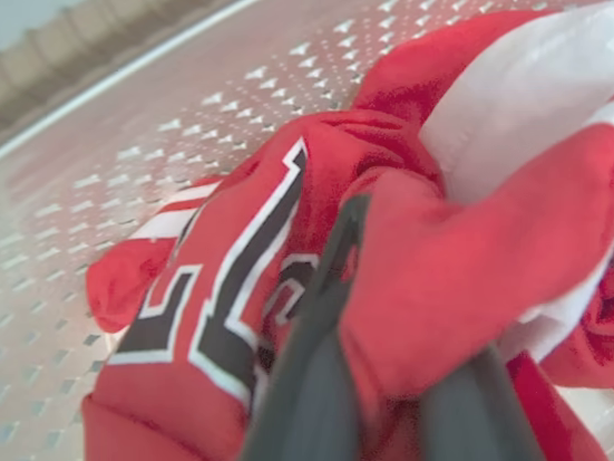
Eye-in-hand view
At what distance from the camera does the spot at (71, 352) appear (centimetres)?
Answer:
19.9
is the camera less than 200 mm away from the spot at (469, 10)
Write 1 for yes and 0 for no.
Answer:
1
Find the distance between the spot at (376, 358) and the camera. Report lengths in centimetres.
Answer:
6.9
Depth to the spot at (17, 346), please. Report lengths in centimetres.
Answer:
17.8
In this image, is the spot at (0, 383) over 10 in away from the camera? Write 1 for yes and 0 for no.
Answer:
0
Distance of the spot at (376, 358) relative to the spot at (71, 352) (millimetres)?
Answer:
157
